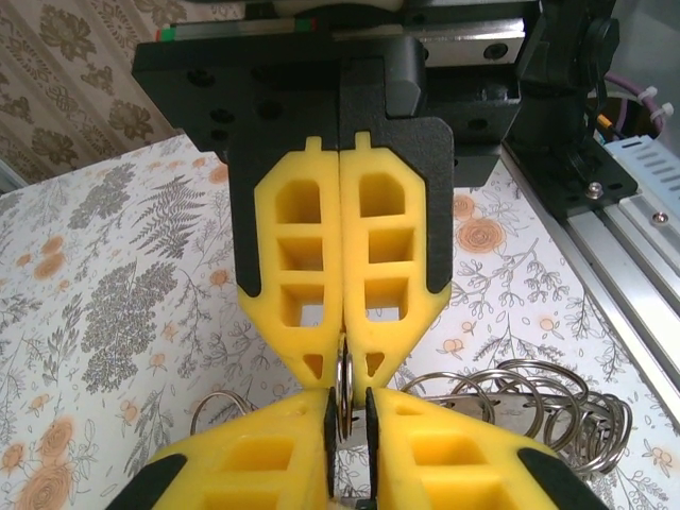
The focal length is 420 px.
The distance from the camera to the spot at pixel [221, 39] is 10 cm.
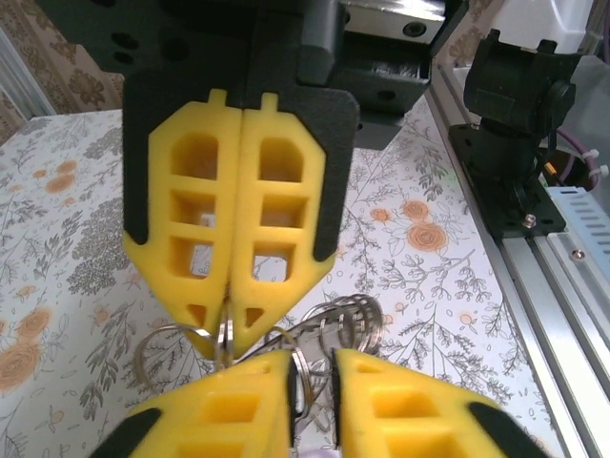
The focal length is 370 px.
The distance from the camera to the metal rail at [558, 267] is 34 cm.
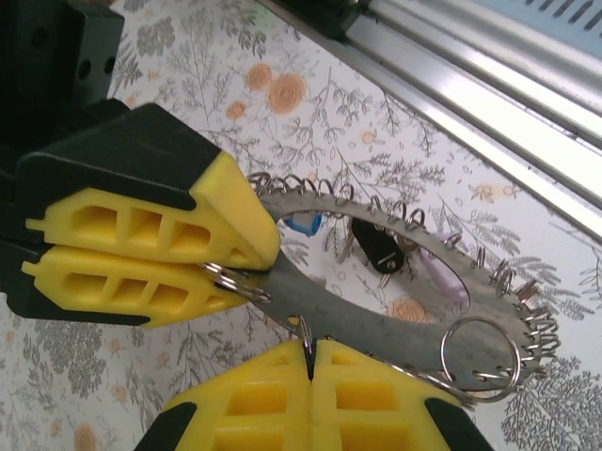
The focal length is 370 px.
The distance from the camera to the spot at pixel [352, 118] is 30 cm.
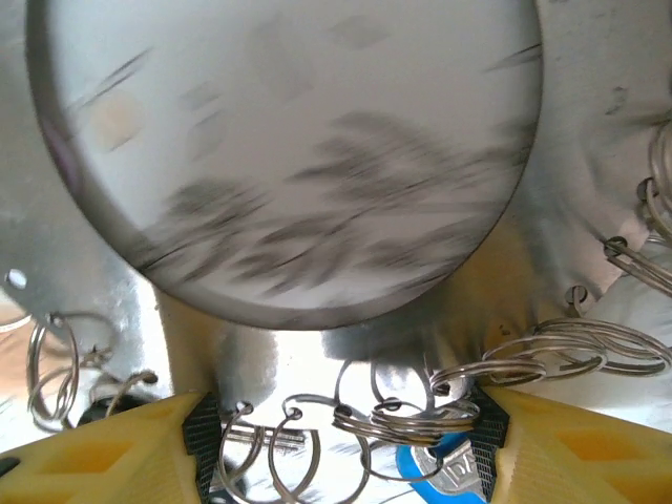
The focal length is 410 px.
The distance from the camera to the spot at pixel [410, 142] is 7 cm.
